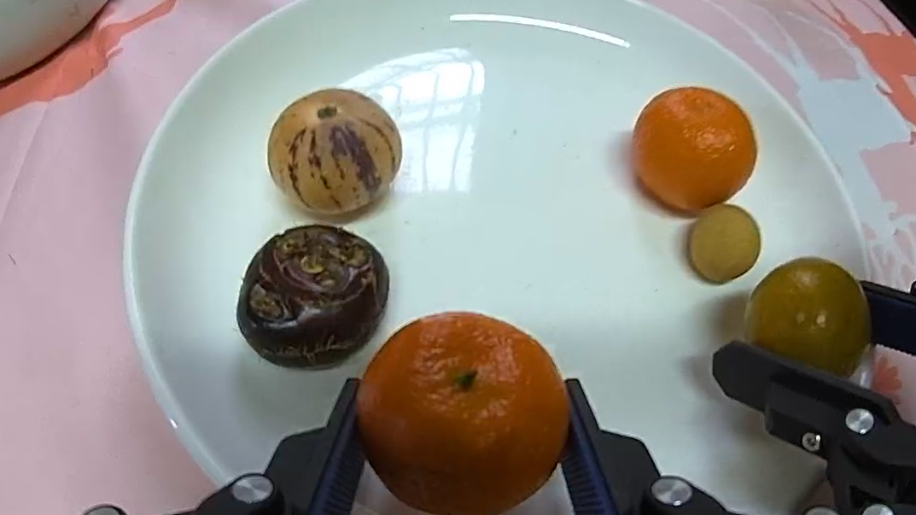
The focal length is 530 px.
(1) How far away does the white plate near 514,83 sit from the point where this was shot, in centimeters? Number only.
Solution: 21.4
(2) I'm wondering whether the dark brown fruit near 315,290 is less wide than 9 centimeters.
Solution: yes
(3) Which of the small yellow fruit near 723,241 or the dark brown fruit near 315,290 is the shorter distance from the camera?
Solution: dark brown fruit
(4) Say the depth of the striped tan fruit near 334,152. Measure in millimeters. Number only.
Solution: 145
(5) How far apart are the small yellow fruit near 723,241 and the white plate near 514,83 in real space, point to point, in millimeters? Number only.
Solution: 109
